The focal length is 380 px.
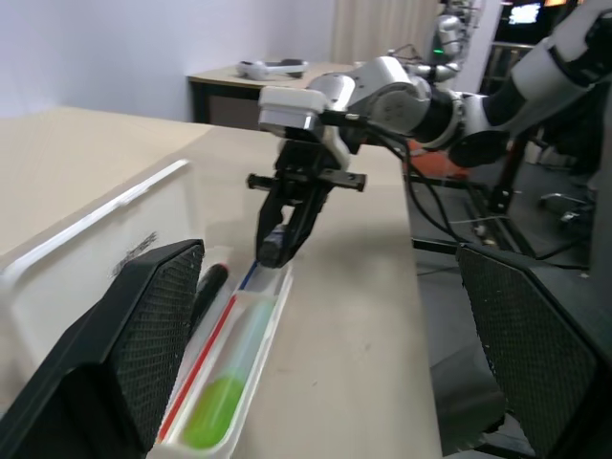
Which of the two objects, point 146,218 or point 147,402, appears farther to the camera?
point 146,218

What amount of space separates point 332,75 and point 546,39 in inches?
8.48

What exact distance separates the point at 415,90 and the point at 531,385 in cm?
35.4

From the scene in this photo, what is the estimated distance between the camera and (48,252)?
18.4 centimetres

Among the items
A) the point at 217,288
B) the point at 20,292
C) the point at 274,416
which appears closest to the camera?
the point at 20,292

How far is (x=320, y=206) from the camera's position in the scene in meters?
0.344

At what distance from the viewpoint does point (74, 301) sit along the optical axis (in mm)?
205

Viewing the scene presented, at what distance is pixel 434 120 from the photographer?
1.313 ft

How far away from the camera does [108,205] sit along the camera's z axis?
8.86 inches

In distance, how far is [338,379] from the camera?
0.861 ft

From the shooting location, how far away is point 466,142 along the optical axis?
42.1 centimetres

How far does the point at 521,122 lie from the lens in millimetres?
400

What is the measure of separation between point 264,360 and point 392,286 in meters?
0.153

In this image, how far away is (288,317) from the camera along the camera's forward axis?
0.313m

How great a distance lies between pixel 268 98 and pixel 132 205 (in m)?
0.125

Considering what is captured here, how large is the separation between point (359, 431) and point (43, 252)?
0.201m

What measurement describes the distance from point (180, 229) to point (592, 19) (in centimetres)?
39.9

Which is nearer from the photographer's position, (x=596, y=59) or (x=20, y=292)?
(x=20, y=292)

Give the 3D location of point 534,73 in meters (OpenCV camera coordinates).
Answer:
(0.227, -0.157, 0.370)

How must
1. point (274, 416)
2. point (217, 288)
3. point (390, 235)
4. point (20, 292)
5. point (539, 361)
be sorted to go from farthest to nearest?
point (390, 235), point (217, 288), point (274, 416), point (20, 292), point (539, 361)

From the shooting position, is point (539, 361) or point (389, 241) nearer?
point (539, 361)

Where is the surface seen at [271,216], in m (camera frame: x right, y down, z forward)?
(-0.029, -0.013, 0.328)

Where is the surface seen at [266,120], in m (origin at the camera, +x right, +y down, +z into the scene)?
(-0.029, -0.084, 0.287)
